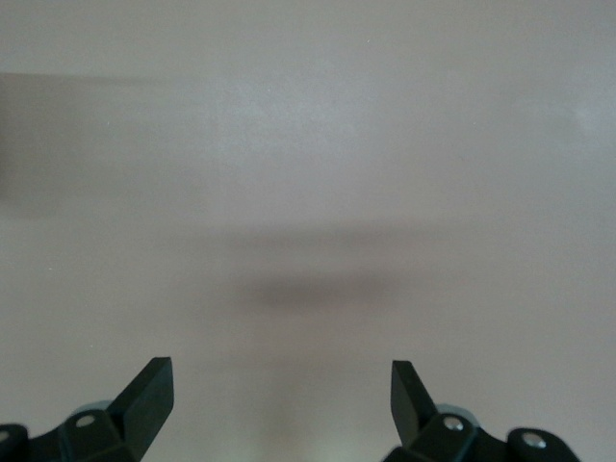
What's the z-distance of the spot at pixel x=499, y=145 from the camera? about 56.3 centimetres
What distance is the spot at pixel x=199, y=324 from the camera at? about 59.8 centimetres
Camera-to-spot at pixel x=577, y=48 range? about 54.3 centimetres
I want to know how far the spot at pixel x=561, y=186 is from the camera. about 57.6 centimetres
